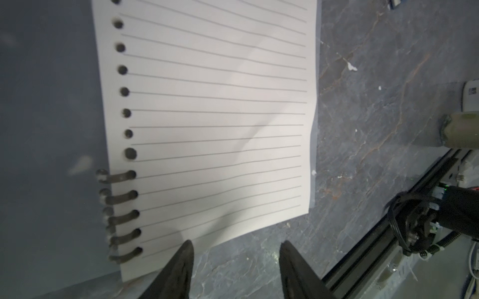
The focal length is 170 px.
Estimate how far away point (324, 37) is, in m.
0.14
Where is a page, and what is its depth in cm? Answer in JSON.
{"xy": [208, 75], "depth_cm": 10.4}
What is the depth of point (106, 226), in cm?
9.0
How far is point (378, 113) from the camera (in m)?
0.19
